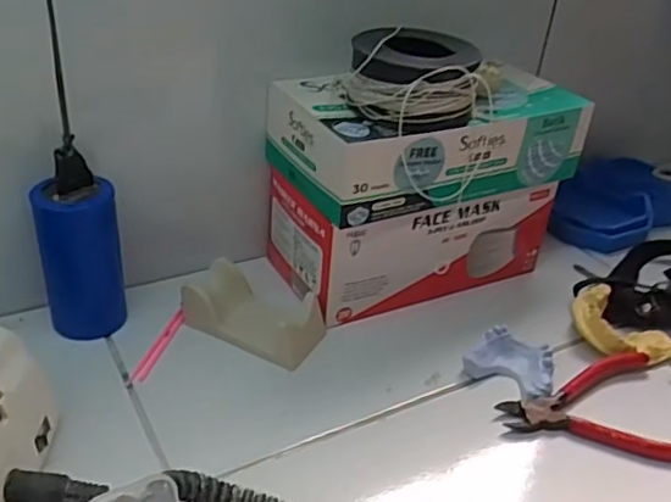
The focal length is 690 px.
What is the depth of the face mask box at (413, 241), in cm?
53.4
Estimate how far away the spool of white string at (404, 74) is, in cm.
44.5
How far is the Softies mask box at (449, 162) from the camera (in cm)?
50.1
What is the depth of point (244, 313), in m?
0.458
